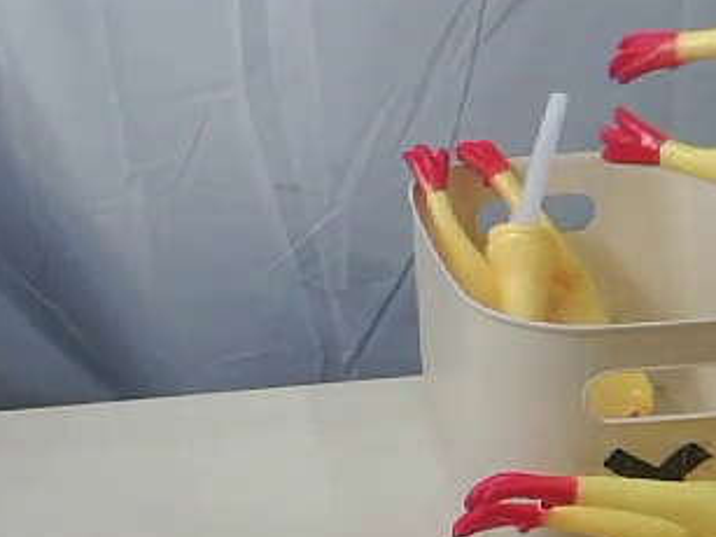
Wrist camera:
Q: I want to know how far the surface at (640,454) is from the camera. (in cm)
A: 56.0 cm
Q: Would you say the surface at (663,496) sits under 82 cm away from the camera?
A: yes
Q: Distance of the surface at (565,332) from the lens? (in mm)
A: 527 mm
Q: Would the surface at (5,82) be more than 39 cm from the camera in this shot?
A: yes
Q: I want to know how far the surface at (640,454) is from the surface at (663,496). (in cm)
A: 5.8 cm
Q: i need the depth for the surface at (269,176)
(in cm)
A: 88.5 cm
